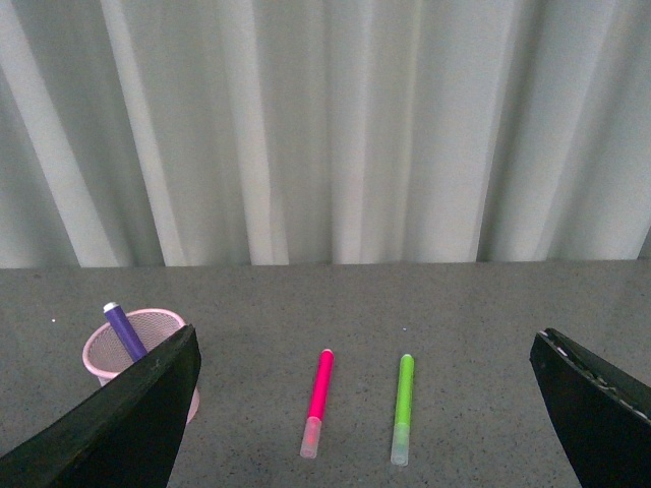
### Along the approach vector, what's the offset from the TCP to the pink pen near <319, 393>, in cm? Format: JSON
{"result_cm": 21.7}

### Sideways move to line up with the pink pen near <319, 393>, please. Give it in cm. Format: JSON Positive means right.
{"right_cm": -1.5}

